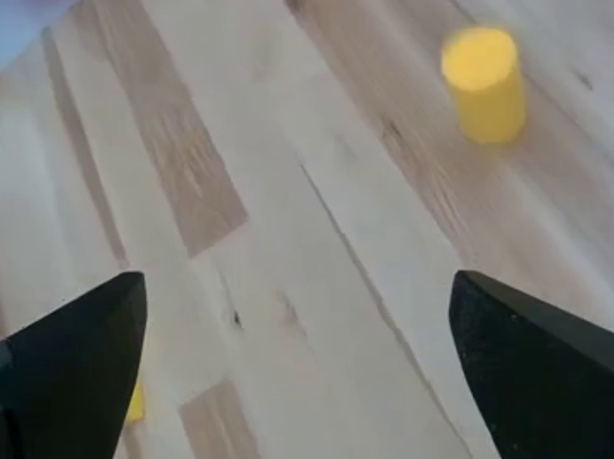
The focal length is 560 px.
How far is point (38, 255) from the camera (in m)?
0.416
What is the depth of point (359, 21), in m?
0.335
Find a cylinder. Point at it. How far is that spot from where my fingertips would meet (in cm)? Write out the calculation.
Where the fingertips would meet: at (301, 296), depth: about 10.9 cm
Cylinder: at (483, 82), depth: about 22.4 cm
Forward = object depth - fingertip depth = 22.4 - 10.9 = 11.5 cm
Right of the fingertips: about 8.5 cm
Down from the fingertips: about -6.7 cm
Total distance = sqrt(forward^2 + right^2 + down^2) = sqrt(11.5^2 + 8.5^2 + (-6.7)^2) = 15.8 cm
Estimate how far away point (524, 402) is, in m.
0.082
